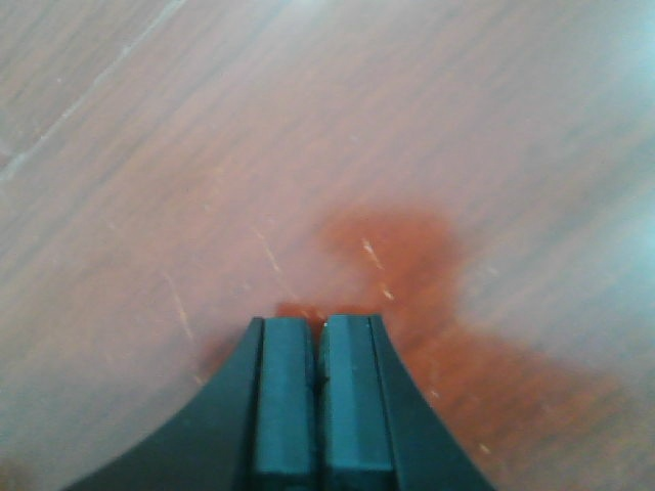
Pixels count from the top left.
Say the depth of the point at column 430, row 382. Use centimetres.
12.1 centimetres
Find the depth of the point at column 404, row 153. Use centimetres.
12.3 centimetres
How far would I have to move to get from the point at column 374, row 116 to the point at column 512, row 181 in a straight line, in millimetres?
36 millimetres
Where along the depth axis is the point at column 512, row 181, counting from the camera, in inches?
4.7 inches
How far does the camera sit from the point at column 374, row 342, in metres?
0.101 metres
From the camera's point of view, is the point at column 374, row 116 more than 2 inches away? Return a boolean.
true
